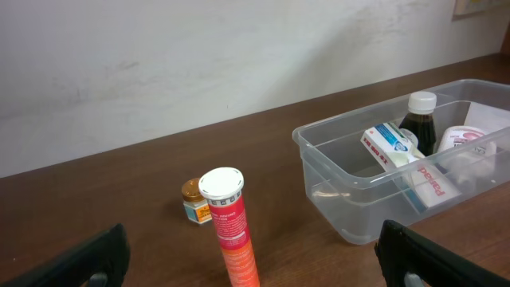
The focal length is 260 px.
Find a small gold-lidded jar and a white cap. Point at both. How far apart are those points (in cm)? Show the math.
Small gold-lidded jar: pixel (195, 202), depth ≈ 33.2 cm
White cap: pixel (422, 99), depth ≈ 32.4 cm
Difference across the image ≈ 31.7 cm
Depth difference = 33.2 − 32.4 = 0.8 cm
Straight-line distance = √(difference across the image² + depth difference²) = √(31.7² + 0.8²) = 31.7 cm
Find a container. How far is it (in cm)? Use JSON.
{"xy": [355, 191], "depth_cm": 24.3}
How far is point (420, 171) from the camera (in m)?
0.260
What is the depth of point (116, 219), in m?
0.381
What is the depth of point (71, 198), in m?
0.446
